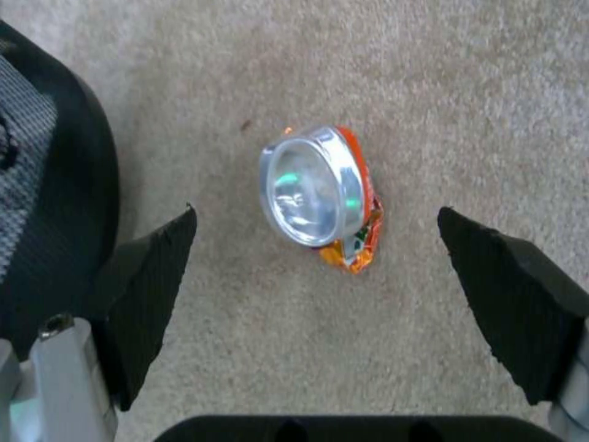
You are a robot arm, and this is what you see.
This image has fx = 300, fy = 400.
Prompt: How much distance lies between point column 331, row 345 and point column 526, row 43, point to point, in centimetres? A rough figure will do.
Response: around 18 cm

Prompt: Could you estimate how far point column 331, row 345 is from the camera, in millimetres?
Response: around 180 mm

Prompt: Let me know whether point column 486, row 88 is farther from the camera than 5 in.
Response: yes

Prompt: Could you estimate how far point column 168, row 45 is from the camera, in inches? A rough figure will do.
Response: around 10 in

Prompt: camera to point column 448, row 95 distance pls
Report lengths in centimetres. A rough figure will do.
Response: around 18 cm

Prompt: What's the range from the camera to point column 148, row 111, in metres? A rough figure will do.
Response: around 0.25 m

